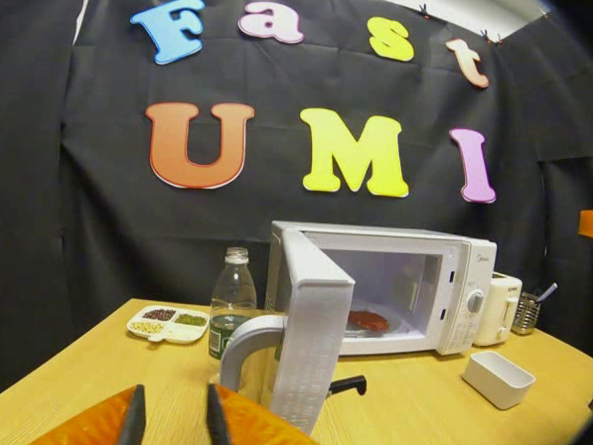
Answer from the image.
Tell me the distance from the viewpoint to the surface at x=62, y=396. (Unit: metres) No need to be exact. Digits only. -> 0.26
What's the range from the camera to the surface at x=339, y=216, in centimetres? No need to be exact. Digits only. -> 94
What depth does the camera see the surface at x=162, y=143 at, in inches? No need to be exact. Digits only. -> 32
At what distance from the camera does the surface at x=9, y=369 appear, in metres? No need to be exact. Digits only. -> 0.47
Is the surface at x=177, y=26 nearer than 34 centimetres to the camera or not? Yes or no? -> no
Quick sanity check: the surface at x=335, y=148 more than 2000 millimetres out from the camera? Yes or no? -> no
